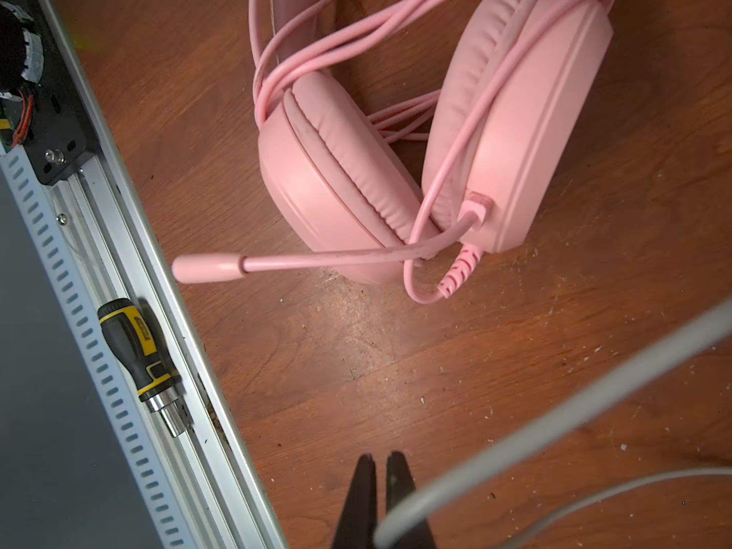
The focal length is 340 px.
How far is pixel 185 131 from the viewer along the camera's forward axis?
0.905 ft

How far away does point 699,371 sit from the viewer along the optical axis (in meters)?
0.181

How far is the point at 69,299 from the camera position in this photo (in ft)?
1.098

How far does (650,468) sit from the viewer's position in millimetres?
194

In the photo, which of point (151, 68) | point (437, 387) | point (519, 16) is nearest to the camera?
point (519, 16)

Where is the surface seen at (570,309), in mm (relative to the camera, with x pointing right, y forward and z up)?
(122, 199, -19)

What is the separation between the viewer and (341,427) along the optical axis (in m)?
0.259

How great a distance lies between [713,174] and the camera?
0.559ft

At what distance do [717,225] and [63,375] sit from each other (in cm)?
52.6

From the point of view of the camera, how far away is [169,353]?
1.003 ft

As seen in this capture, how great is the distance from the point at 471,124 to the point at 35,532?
1.899 ft

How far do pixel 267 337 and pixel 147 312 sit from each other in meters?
0.120

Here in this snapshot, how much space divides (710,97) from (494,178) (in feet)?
0.489

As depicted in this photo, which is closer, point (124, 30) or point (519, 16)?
point (519, 16)

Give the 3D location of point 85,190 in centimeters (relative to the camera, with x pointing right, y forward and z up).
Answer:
(-25.0, 31.8, 7.1)

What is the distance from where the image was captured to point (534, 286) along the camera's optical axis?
0.204m

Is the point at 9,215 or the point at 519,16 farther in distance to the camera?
the point at 9,215

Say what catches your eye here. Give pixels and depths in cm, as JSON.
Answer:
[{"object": "pink headset", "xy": [361, 154], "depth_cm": 13.0}]
